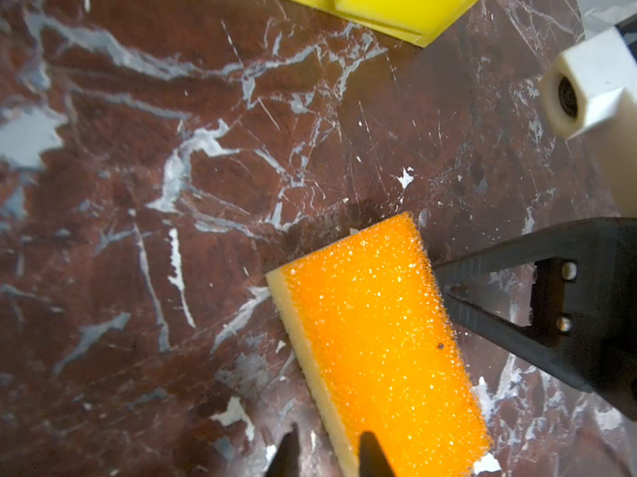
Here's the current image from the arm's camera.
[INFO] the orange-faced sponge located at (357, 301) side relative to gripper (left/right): right
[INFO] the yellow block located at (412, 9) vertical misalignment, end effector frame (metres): 0.124 up
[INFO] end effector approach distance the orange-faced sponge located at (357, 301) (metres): 0.044
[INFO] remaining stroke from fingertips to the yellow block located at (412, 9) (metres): 0.142
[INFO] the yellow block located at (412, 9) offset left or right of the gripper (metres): 0.045 right
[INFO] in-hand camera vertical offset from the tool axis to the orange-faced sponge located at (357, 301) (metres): 0.021 up
